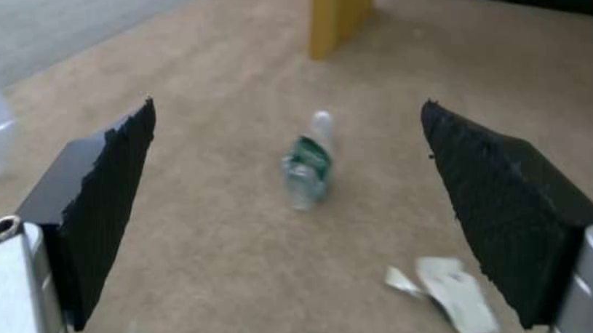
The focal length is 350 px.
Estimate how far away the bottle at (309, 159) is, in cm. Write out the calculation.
Real size ~ 7.4 cm
Edges: (283, 158), (332, 161)
Size in the image = sqrt((332 - 283)**2 + (161 - 158)**2) = 49 px
Distance = focal length * real size / size in the image = 350 * 7.4 / 49 = 52.9 cm
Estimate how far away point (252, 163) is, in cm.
59.4
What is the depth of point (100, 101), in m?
0.78
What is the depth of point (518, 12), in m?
1.03
